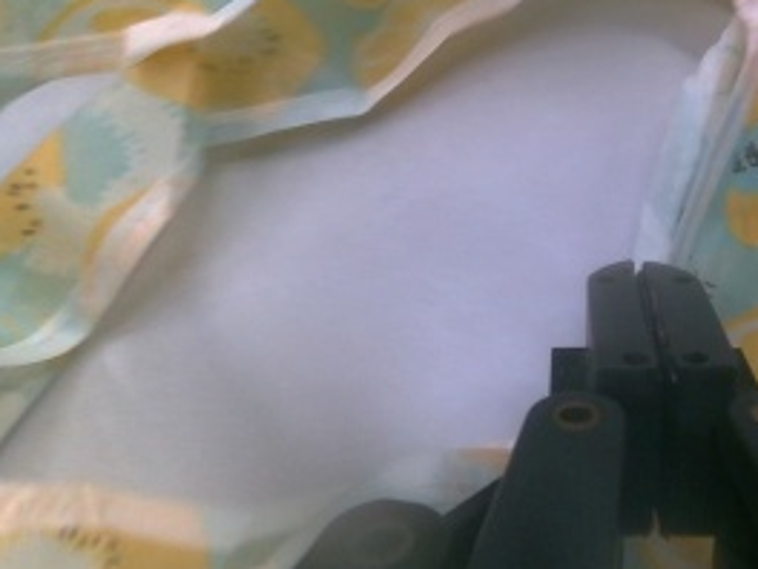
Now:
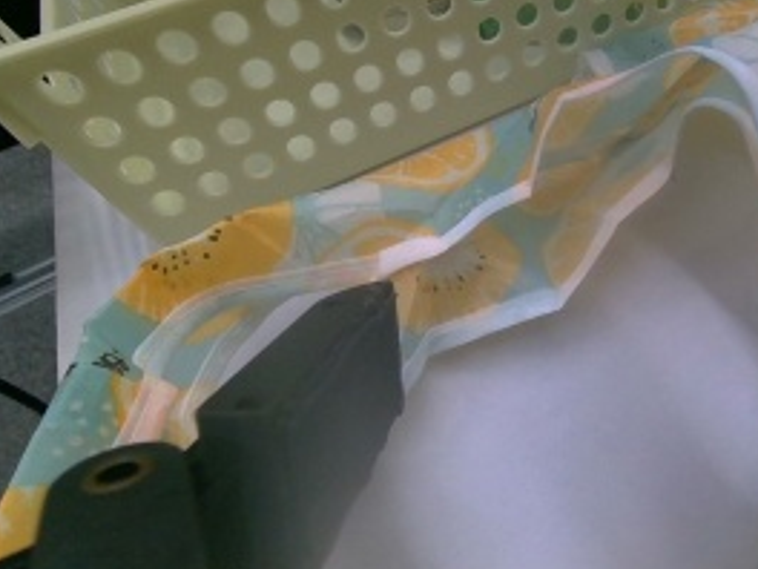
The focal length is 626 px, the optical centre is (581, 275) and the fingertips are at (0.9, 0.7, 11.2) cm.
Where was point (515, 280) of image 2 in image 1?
[314, 73]
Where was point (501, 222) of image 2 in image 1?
[302, 3]
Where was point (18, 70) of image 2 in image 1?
out of view
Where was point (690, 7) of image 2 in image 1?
out of view
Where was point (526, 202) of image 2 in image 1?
out of view
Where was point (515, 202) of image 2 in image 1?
out of view
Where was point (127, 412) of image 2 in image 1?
out of view
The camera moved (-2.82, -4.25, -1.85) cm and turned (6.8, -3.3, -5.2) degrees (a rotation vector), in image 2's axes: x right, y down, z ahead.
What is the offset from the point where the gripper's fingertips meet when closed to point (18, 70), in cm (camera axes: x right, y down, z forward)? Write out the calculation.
In image 1: out of view, so can't triangulate
Depth ≈ 15.6 cm
Right of the camera ≈ -14.2 cm
Down from the camera ≈ -5.1 cm
Offset = (right, down, depth) − fingertips = (-14.2, -5.1, 15.6) − (0.9, 0.7, 11.2) = (-15.1, -5.8, 4.4) cm
Is that point where the fingertips would close? no
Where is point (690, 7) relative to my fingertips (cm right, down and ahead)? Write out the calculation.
In image 1: out of view, so can't triangulate
Depth ≈ 25.6 cm
Right of the camera = (x − centre x) × depth ÷ focal length = (690 − 581) × 25.6 ÷ 626 = 4.5 cm
Down from the camera = (y − centre y) × depth ÷ focal length = (7 − 275) × 25.6 ÷ 626 = -11.0 cm
Offset = (right, down, depth) − fingertips = (4.5, -11.0, 25.6) − (0.9, 0.7, 11.2) = (3.6, -11.7, 14.4) cm
Is that point where the fingertips would close? no
